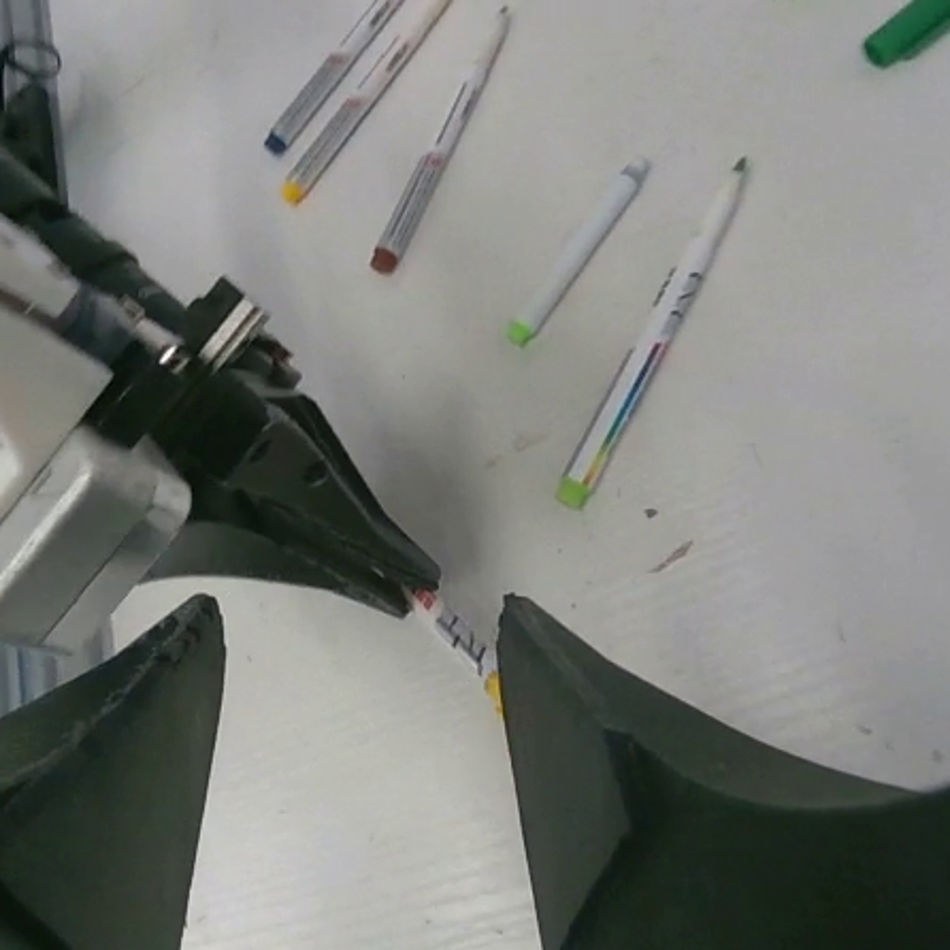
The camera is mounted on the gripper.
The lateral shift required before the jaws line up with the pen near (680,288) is 0.106 m to the right.
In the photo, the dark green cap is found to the right of the gripper.
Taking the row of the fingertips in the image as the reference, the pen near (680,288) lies above it.
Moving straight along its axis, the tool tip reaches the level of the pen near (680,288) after 0.155 m.
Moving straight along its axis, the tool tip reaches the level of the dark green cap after 0.209 m.
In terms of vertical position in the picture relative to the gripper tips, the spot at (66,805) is further down.
